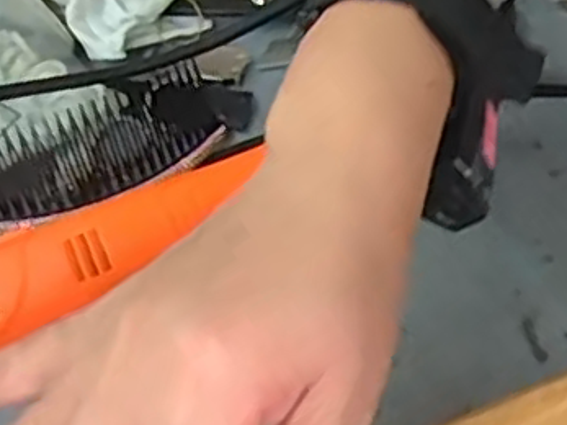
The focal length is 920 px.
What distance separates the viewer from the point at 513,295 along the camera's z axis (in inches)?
14.71

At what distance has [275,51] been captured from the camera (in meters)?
0.453

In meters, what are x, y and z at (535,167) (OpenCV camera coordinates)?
(0.112, -0.020, 0.399)

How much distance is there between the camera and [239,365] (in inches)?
7.83

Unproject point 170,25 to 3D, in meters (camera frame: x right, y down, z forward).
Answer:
(-0.055, -0.092, 0.450)

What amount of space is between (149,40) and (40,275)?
14.8 centimetres

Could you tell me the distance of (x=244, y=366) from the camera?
0.653 ft

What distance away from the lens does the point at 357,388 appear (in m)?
0.216

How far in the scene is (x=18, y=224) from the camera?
38.1cm

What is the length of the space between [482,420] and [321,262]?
88 mm

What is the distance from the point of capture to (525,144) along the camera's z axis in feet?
1.325

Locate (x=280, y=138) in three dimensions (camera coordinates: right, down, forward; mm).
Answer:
(-1, -21, 258)

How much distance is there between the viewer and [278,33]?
1.490ft

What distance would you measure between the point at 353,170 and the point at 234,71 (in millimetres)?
220

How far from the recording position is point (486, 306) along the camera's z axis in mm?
373

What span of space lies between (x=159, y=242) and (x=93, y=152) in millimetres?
77
